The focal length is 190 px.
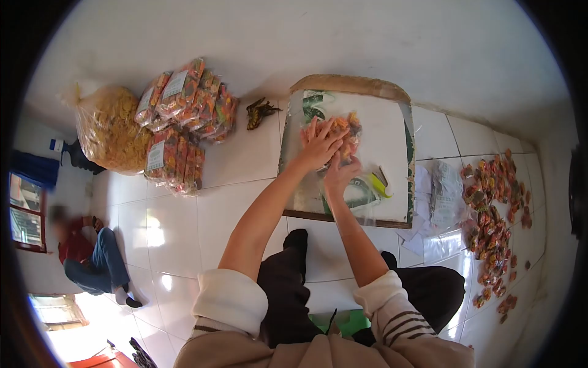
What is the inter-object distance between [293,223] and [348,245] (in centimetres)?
35.3

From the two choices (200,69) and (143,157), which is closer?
(200,69)

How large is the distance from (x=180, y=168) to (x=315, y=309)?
723 mm

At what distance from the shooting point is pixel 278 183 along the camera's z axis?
1.122ft

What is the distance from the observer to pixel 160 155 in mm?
530

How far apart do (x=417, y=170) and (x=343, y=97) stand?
15.22 inches

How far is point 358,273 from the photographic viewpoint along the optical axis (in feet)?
1.041

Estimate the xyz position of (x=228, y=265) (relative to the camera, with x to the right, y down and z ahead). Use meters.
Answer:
(-0.090, 0.098, 0.223)

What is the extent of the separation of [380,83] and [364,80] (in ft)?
0.160

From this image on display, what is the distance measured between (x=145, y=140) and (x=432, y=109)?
1317 mm

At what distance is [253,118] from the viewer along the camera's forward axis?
72.4cm

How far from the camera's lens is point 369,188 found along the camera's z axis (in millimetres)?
479

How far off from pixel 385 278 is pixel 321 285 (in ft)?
1.267

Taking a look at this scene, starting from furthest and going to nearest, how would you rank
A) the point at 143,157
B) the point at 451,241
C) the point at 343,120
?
1. the point at 143,157
2. the point at 451,241
3. the point at 343,120

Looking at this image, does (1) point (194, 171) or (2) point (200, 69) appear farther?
(1) point (194, 171)

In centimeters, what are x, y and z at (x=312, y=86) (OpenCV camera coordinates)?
(4.7, -32.4, 51.6)

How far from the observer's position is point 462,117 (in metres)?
0.589

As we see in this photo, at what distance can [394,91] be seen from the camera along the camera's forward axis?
45.0 centimetres

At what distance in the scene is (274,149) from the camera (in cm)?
72.3

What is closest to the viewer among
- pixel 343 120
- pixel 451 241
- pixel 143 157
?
pixel 343 120

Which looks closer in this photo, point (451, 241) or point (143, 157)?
point (451, 241)

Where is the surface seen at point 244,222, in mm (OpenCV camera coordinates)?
(-80, 47, 274)

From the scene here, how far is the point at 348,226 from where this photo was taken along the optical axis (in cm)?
35.5
